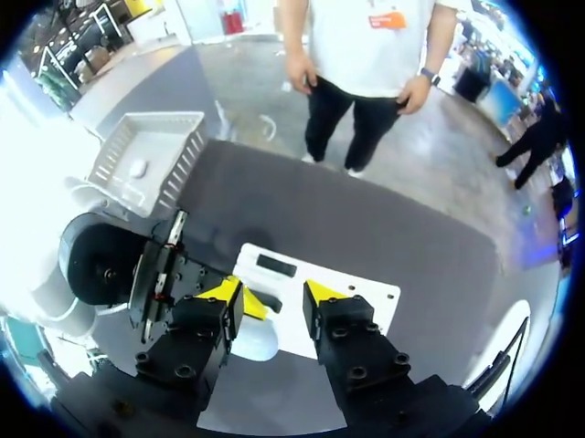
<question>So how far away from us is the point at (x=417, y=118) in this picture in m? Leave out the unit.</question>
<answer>1.273</answer>
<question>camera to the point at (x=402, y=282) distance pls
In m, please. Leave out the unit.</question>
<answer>0.290</answer>
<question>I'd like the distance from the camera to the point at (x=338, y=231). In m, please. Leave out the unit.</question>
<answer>0.329</answer>
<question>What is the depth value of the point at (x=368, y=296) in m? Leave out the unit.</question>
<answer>0.285</answer>
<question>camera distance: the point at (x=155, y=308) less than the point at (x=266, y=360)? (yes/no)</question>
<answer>yes</answer>
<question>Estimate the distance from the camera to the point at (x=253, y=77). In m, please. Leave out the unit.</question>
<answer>1.576</answer>
